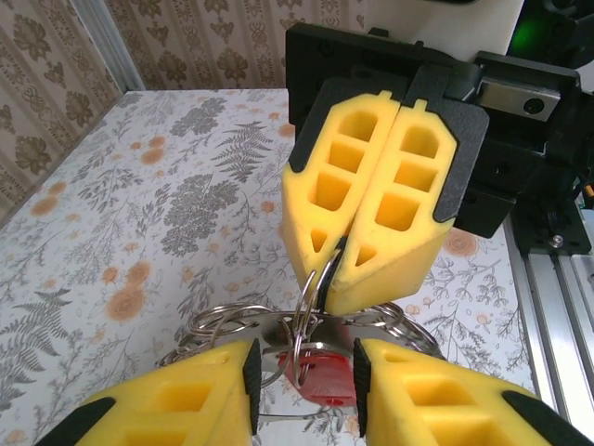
Operator: Which is nearer to the camera, would you say: point (469,189) or the aluminium rail at (557,308)?
Robot: Point (469,189) is nearer.
Operator: I'm wondering how far the aluminium rail at (557,308) is from point (280,239).
Robot: Roughly 0.31 meters.
Operator: what's the real distance point (469,189) to point (145,88)
Robot: Best guess: 0.87 meters.
Operator: between point (187,175) and point (280,239) which is further from camera
Robot: Point (187,175) is further away.
Operator: Which one is closer to the lens, point (425,110) or point (209,109), in this image?
Robot: Going with point (425,110).
Operator: Estimate the distance between the camera and point (48,326).
Robot: About 0.42 meters from the camera.
Operator: How far away from the viewer does point (145,88) sit?
Robot: It's roughly 0.84 meters from the lens.
